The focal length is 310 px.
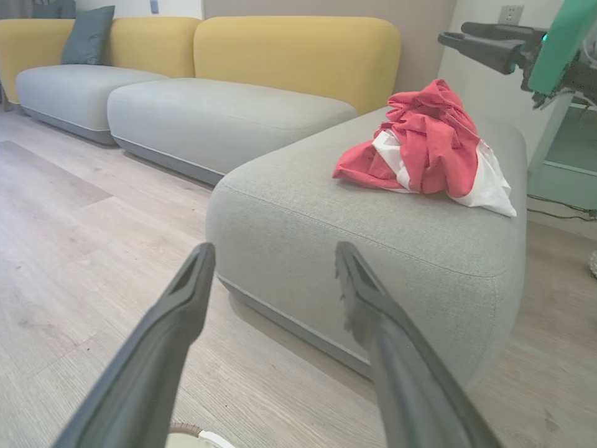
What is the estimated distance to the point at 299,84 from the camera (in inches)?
58.54

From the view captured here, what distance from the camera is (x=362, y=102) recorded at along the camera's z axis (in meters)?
1.364

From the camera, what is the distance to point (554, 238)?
1.204 meters

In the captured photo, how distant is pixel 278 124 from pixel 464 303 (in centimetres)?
78.8

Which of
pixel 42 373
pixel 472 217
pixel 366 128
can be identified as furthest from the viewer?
pixel 366 128

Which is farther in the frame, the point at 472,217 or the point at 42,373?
the point at 42,373

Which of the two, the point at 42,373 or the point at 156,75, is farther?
the point at 156,75

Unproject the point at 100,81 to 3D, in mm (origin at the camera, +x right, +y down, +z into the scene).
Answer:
(-1073, -774, 1541)

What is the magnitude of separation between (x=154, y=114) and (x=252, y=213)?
101.9cm

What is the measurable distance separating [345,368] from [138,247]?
0.719 metres

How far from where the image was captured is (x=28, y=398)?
54.1cm

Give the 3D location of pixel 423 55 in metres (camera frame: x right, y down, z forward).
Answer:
(0.549, -0.740, 1.319)

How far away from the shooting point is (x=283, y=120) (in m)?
1.041

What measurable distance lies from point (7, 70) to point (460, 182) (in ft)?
9.935

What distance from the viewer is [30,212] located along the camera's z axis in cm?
106.5

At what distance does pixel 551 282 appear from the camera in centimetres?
96.5

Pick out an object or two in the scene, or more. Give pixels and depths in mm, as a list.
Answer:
- top cushion [295,186]: 571 mm
- yellow-backed sofa [292,56]: 1451 mm
- grey seat [323,224]: 510 mm

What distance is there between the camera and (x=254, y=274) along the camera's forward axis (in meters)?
0.629
